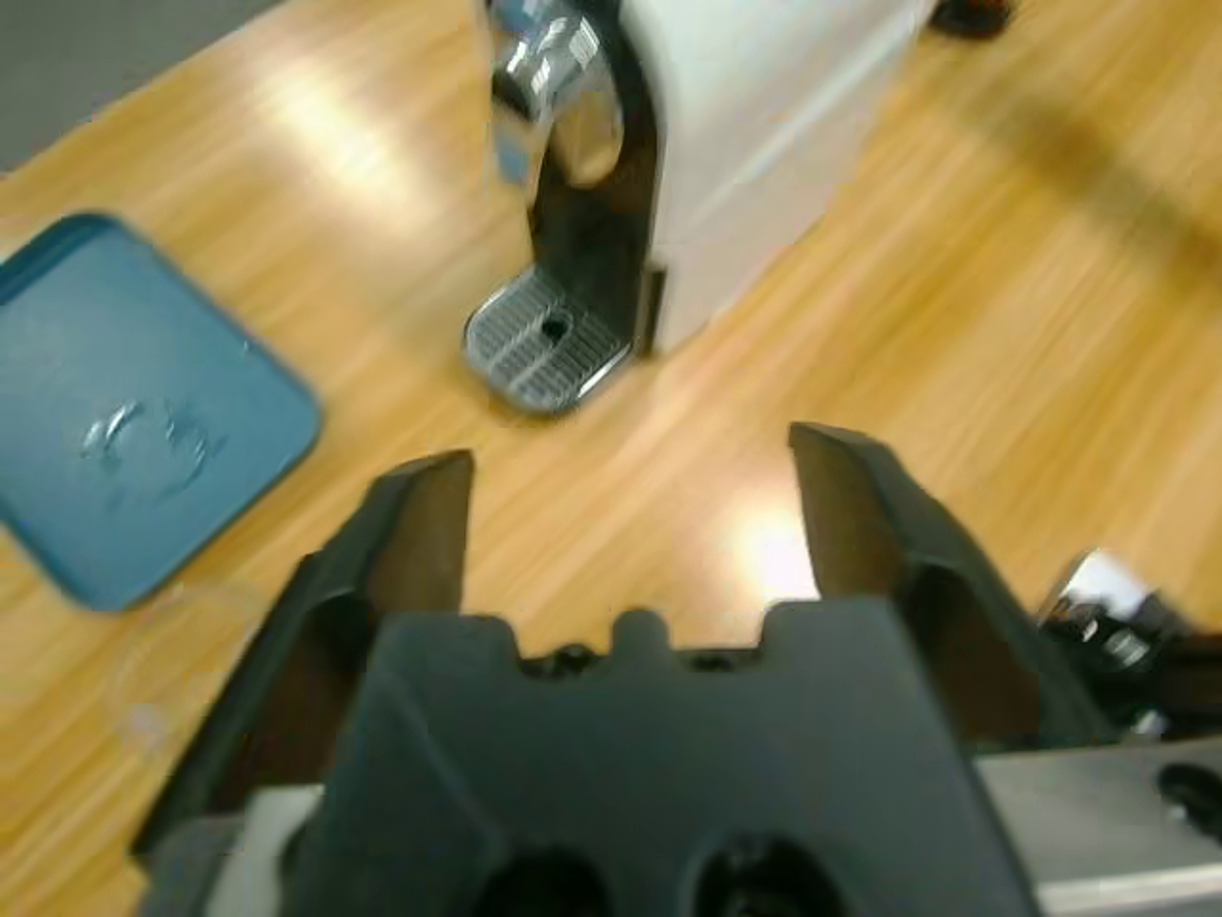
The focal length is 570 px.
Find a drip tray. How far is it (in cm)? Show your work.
Position in the image: (541, 348)
Opposite edges: (492, 296), (588, 392)
Apparent size = √((588 − 492)² + (392 − 296)²) = 136 px
Physical size ≈ 8.3 cm
Depth = focal length × physical size / apparent size = 570 × 8.3 / 136 = 34.8 cm
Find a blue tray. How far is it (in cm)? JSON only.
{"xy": [149, 421], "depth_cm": 33.0}
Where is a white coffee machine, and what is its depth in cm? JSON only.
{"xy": [676, 138], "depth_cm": 19.5}
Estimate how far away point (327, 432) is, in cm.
33.8
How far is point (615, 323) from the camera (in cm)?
33.0
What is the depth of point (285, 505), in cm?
32.5
